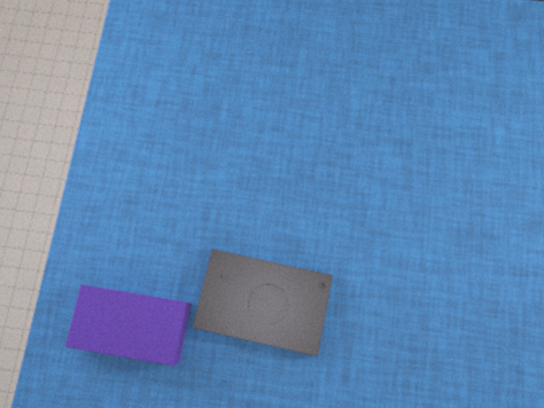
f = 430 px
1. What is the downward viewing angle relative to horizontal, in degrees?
76
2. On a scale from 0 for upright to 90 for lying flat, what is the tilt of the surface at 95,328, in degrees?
90
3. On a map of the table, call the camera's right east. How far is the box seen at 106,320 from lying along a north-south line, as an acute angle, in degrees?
81
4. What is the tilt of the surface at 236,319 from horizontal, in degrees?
0
